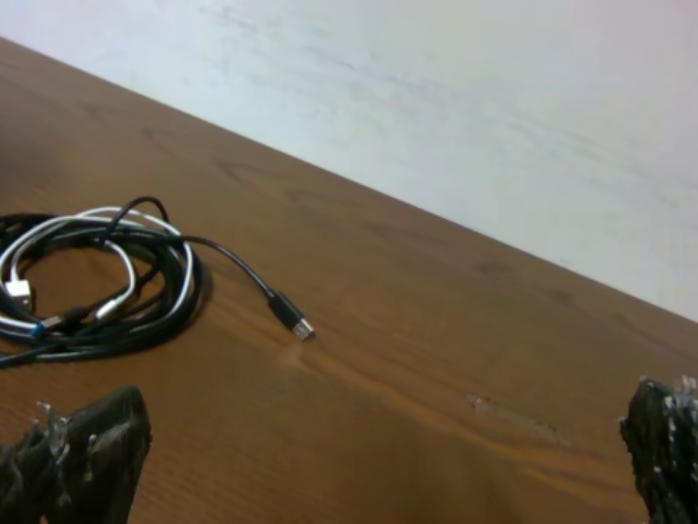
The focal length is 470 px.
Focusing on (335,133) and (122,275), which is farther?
(335,133)

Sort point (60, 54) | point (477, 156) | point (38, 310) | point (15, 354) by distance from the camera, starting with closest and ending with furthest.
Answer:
point (15, 354) → point (38, 310) → point (477, 156) → point (60, 54)

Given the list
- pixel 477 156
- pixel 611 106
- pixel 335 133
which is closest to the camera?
pixel 611 106

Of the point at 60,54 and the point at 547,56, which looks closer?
the point at 547,56

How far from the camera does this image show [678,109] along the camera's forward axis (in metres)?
0.477

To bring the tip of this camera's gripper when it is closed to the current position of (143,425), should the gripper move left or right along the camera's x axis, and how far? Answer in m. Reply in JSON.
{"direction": "left", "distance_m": 0.047}

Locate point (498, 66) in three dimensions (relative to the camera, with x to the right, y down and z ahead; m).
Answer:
(0.169, -0.222, 0.522)

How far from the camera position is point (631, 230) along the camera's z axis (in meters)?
0.543

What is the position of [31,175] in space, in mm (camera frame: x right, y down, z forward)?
(-293, -80, 453)

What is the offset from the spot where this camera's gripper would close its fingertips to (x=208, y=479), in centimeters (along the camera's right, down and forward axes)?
(-8.0, 8.0, 15.9)

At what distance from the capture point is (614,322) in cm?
50.1

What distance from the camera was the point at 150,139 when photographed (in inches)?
22.93

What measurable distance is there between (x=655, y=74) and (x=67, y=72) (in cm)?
76.3

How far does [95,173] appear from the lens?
19.10 inches

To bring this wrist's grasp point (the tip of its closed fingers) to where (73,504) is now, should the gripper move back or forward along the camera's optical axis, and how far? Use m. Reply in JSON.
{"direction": "back", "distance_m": 0.019}

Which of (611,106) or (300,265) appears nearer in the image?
(300,265)

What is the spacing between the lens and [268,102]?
0.636 metres

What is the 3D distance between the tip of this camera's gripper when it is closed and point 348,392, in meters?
0.239

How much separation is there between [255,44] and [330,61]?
105 millimetres

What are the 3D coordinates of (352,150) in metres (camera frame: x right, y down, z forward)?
(0.006, -0.147, 0.624)

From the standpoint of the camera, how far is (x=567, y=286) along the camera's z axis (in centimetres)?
54.6

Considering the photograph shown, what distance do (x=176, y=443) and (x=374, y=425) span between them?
0.392 feet

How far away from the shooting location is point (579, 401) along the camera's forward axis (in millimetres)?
379

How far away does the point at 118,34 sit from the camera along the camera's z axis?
67.2 centimetres

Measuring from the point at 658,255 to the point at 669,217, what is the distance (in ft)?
0.161

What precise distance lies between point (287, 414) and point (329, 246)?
0.702 feet

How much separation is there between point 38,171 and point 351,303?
1.063 feet
